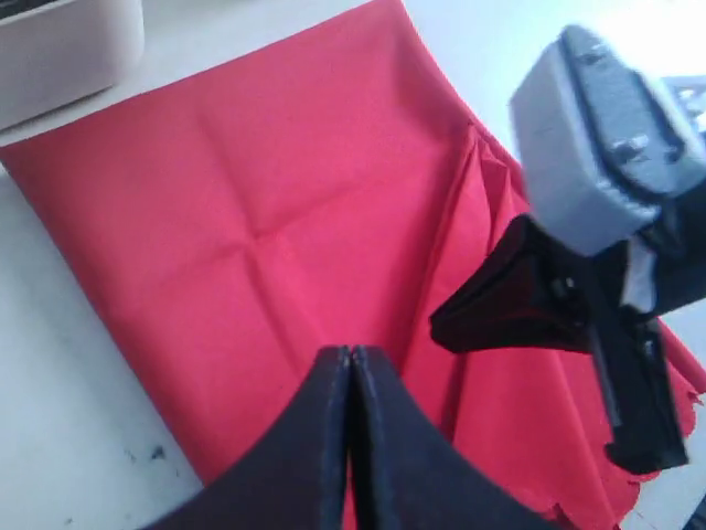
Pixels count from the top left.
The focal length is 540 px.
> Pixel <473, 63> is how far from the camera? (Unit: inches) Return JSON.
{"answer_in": 18.2}
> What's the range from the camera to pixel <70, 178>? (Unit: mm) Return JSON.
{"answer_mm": 337}
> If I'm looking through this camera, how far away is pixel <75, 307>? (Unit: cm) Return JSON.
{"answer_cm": 31.8}
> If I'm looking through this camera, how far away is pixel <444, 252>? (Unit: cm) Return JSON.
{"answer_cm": 36.6}
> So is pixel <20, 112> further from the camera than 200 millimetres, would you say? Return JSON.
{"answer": true}
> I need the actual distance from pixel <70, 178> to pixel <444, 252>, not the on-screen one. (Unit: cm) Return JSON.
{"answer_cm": 24.2}
